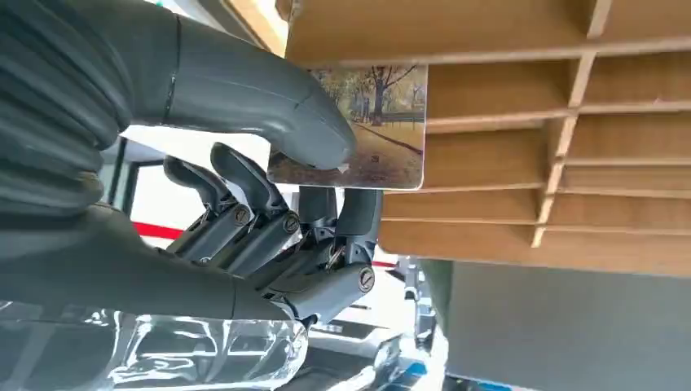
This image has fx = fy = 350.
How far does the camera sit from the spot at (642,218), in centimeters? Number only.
16.9
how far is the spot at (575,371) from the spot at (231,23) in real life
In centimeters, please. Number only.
34.6
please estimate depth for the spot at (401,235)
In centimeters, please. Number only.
23.3
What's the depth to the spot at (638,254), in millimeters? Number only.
188
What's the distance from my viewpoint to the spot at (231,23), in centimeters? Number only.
20.6
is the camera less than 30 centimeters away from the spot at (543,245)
yes
